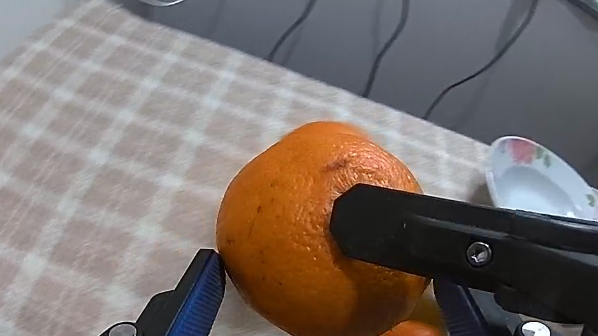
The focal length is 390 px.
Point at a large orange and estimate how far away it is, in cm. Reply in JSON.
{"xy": [303, 233], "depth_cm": 10.1}
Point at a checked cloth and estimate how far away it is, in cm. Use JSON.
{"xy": [19, 144], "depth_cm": 17.9}
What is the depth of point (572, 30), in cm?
46.2
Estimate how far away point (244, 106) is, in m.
0.279
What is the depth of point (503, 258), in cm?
6.8
